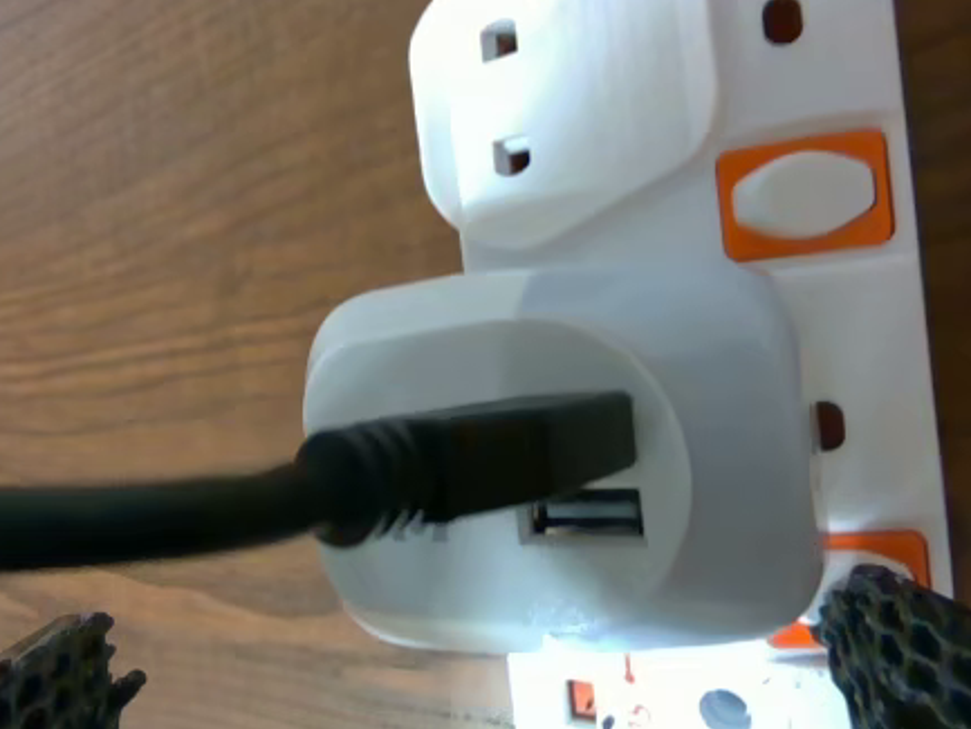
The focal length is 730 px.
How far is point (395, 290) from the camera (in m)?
0.096
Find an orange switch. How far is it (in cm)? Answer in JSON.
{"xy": [772, 169], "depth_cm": 9.7}
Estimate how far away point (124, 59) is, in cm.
20.2
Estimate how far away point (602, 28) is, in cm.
10.3
